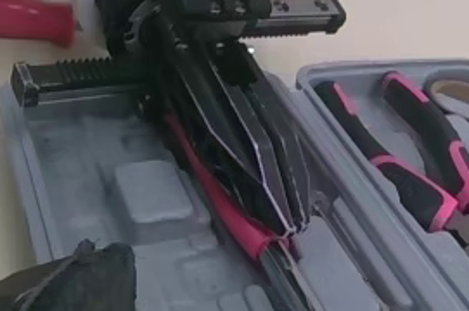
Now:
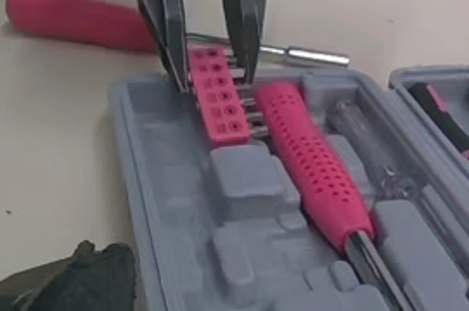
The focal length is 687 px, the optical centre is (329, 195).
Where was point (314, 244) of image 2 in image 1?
[227, 265]
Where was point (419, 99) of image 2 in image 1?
[326, 99]
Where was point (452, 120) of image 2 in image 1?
[360, 122]
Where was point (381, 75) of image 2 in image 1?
[288, 74]
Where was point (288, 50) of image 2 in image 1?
hidden
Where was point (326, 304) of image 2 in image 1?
out of view
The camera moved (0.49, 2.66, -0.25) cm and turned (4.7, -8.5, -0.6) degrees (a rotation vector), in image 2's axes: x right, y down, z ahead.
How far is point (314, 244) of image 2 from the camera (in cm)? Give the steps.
In image 1: (227, 265)
Lens distortion: small
Without the rotation = (227, 265) rotated by (-4.7, 8.5, 0.6) degrees = (328, 321)
Shift in y = 321 - 244 = 77 px
Pixels from centre = 321 - 195 = 126 px
Depth = (focal length × move down - pixels from centre × move ahead) / shift = (687 × 2.66 - 126 × (-0.25)) / 77 = (1827.42 - (-31.5)) / 77 = 1858.92 / 77 = 24.1 cm
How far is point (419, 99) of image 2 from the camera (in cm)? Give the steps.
In image 1: (326, 99)
Lens distortion: small
Without the rotation = (326, 99) rotated by (-4.7, 8.5, 0.6) degrees = (429, 156)
Shift in y = 156 - 99 = 57 px
Pixels from centre = 156 - 195 = -39 px
Depth = (focal length × move down - pixels from centre × move ahead) / shift = (687 × 2.66 - (-39) × (-0.25)) / 57 = (1827.42 - 9.75) / 57 = 1817.67 / 57 = 31.9 cm
